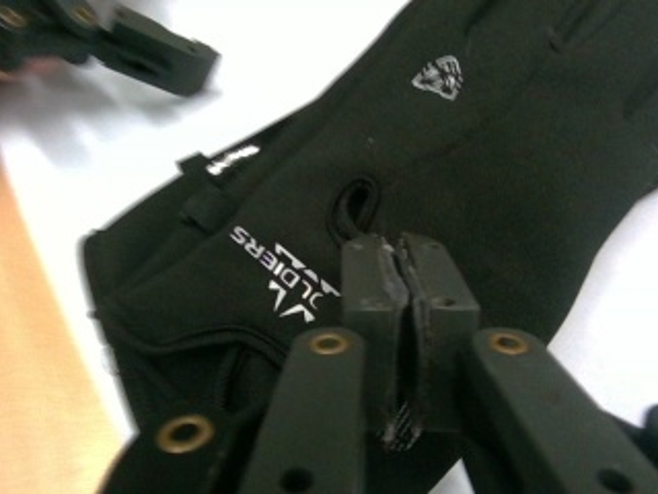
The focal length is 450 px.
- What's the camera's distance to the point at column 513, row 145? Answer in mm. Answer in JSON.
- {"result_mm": 128}
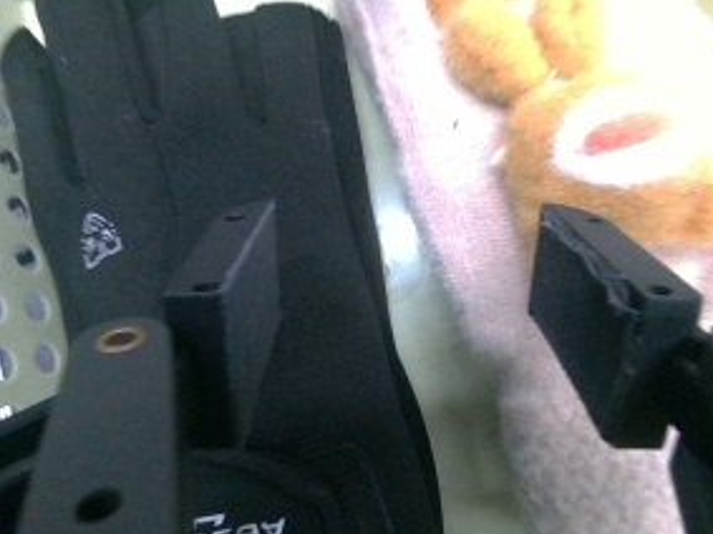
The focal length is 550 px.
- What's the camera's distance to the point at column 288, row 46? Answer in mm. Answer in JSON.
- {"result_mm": 147}
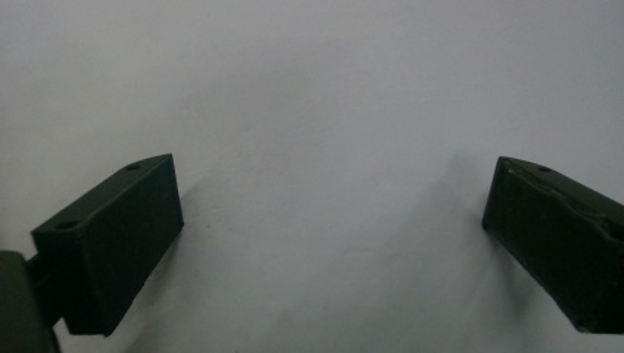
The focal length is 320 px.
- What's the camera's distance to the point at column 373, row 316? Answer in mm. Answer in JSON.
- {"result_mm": 88}
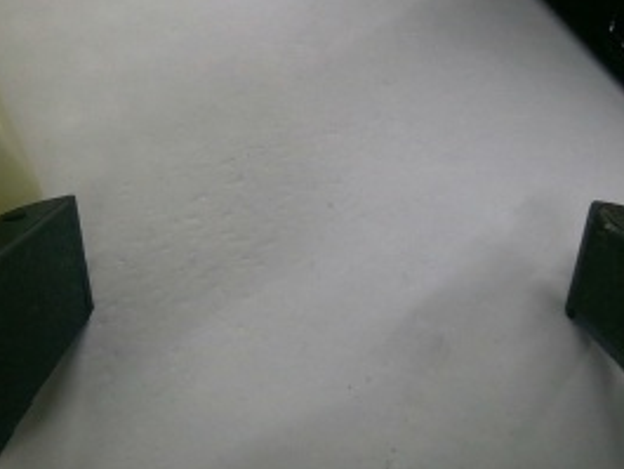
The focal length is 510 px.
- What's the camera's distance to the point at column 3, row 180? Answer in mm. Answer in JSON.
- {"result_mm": 84}
